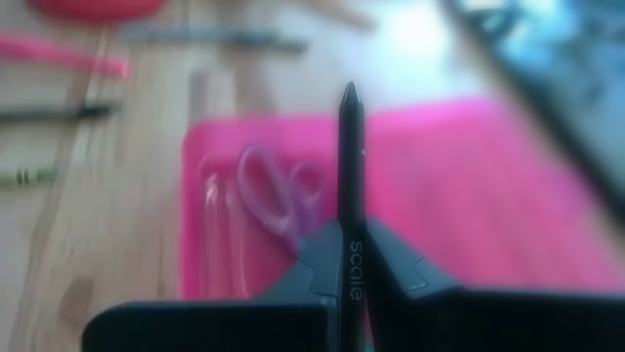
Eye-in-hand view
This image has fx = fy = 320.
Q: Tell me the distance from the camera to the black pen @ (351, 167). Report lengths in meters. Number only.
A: 0.104
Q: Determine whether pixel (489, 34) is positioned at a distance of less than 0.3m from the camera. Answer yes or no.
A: No
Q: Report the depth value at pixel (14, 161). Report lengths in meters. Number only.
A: 0.239
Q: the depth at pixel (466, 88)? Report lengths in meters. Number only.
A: 0.399
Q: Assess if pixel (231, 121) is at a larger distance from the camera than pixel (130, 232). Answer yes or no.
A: Yes
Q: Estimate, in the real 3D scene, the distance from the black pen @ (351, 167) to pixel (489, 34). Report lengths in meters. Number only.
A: 0.484
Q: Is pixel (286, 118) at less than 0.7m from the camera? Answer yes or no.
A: Yes
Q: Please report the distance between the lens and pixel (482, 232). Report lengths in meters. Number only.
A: 0.285
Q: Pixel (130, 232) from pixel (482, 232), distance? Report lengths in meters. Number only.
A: 0.291
